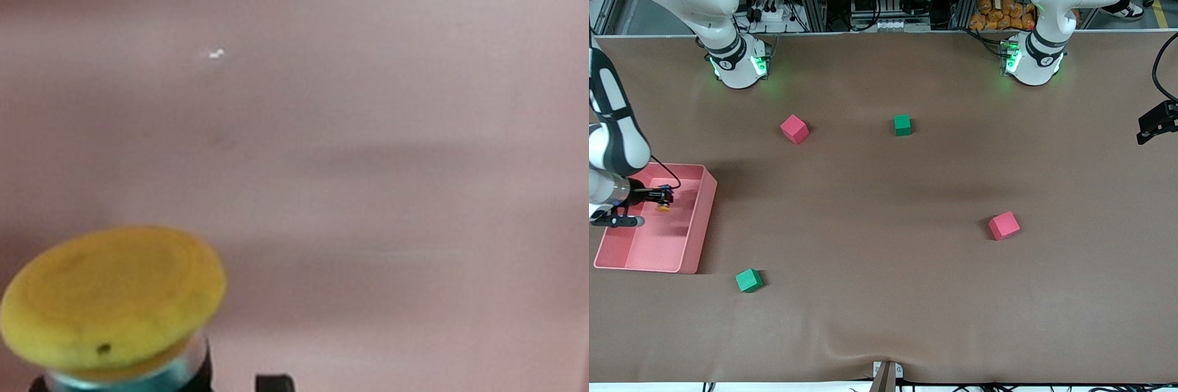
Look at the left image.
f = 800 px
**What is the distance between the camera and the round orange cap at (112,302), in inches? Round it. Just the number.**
5

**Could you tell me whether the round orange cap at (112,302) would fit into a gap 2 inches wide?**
Yes.

